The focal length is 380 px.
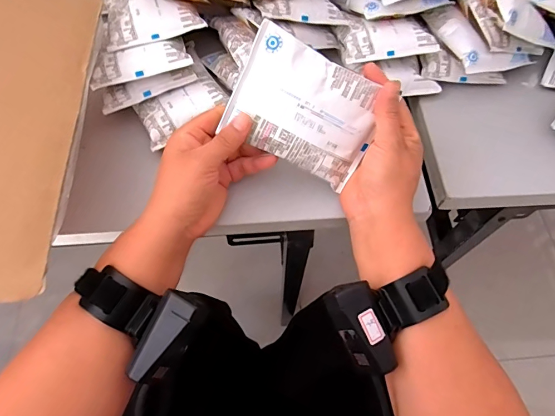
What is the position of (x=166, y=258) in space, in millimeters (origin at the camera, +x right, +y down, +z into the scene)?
(-90, 41, 307)

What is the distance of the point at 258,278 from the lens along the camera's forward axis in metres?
1.071

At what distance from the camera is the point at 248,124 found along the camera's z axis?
1.037ft

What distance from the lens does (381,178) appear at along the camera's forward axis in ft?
1.007

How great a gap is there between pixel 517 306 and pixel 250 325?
1.323m

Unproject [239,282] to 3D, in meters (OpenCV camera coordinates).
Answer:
(-0.107, 0.209, 1.064)

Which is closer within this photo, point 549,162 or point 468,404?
point 468,404

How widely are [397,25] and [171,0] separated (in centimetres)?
23.9

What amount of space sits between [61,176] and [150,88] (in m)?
0.147

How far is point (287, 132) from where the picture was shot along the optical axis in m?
0.325

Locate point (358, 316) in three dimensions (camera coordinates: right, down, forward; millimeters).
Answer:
(61, 82, 286)

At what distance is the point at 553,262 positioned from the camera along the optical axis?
1.591 meters

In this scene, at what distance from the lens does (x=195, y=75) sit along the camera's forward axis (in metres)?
0.394

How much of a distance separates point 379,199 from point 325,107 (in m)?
0.090

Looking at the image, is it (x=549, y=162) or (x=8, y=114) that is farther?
(x=549, y=162)

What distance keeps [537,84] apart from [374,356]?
1.233ft

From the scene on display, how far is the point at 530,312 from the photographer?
1.642m

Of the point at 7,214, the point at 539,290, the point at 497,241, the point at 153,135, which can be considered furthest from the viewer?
the point at 497,241

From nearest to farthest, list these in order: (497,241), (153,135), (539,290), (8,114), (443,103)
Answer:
1. (8,114)
2. (153,135)
3. (443,103)
4. (539,290)
5. (497,241)

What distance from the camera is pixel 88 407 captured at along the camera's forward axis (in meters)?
0.266

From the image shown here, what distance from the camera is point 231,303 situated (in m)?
1.055

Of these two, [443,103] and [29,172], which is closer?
[29,172]

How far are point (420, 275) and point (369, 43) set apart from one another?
247 millimetres
